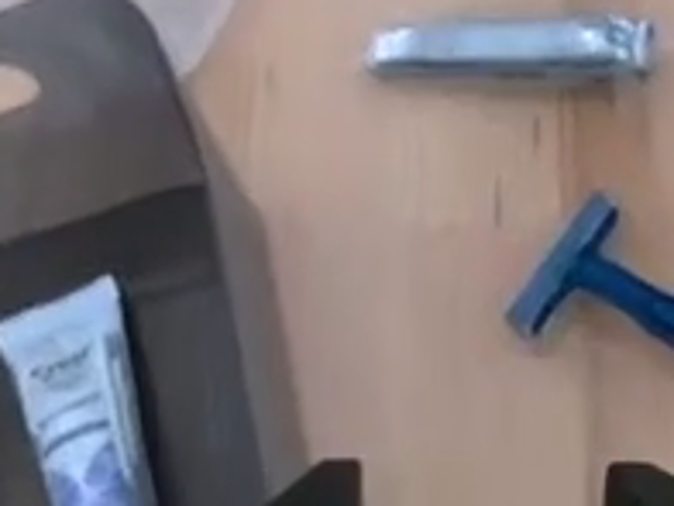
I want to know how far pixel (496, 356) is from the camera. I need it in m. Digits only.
0.280
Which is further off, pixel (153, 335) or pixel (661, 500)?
pixel (153, 335)
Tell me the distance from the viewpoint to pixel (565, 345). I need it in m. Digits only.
0.277
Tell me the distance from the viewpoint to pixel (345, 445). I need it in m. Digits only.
0.282
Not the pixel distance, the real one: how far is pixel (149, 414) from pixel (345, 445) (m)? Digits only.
0.055
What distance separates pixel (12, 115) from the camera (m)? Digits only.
0.287
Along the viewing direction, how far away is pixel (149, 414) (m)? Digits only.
0.298
